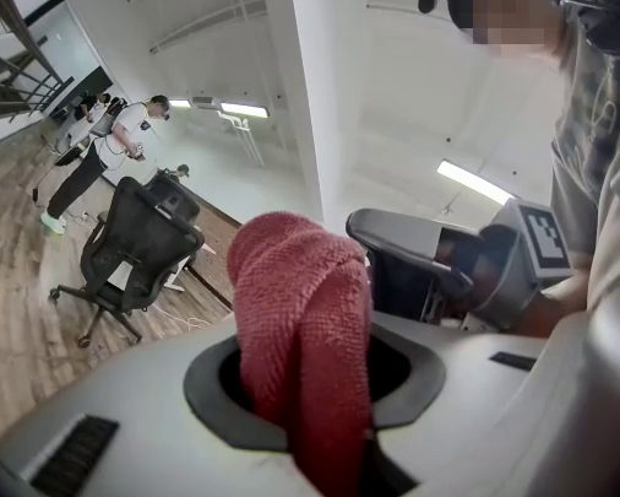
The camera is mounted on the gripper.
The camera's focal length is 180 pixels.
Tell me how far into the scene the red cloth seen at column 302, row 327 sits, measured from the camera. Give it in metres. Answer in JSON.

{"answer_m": 0.07}

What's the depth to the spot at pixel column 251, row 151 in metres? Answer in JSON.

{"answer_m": 3.34}

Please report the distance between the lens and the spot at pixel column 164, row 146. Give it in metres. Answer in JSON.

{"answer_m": 4.17}

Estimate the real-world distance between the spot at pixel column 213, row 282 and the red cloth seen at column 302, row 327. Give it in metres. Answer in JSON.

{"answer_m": 3.59}

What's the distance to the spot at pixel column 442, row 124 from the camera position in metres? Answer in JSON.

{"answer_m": 1.60}

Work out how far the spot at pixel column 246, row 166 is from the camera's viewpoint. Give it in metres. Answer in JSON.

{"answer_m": 3.80}

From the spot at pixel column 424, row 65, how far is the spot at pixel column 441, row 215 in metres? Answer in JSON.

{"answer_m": 2.19}

